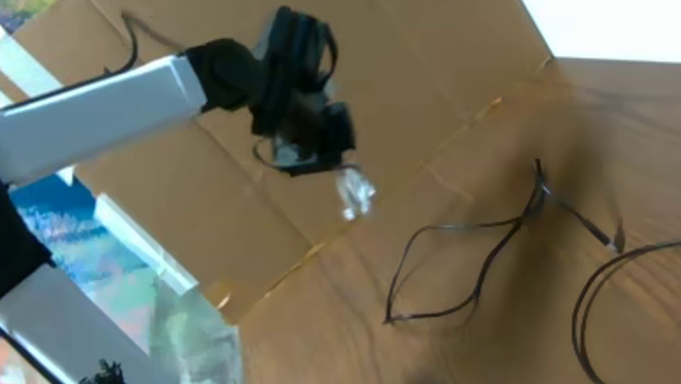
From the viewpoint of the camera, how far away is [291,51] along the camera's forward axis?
58.8 cm

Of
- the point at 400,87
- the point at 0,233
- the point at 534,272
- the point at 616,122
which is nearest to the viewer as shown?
the point at 0,233

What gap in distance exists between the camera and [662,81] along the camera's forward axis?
0.761 m

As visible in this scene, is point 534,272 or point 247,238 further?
point 247,238

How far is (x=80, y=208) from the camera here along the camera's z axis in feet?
3.316

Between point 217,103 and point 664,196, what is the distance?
47.5 centimetres

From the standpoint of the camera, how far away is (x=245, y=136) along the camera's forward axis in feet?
3.358

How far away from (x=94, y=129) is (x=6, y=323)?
0.510ft

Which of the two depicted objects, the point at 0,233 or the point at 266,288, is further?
the point at 266,288

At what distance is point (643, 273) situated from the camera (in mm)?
528

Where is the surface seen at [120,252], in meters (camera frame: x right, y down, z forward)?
(-0.382, 0.107, 1.043)

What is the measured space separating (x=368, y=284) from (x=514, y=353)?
33.9 cm

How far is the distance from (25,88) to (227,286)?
0.465 meters

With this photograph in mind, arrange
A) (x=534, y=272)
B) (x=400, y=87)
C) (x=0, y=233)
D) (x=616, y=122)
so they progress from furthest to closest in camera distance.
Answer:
(x=400, y=87), (x=616, y=122), (x=534, y=272), (x=0, y=233)

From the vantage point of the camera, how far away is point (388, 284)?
83.3 centimetres

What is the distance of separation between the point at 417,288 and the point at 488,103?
1.534 feet

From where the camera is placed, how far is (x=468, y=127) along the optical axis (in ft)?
3.555

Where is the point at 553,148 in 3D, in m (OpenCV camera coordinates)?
(0.316, -0.064, 0.818)

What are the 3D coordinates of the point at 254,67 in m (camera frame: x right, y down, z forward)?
(-0.080, -0.118, 0.555)

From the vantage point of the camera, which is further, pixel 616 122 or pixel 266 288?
pixel 266 288

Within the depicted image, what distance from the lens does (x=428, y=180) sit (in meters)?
1.027

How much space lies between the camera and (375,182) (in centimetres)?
108.1

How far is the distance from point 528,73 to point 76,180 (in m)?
0.836
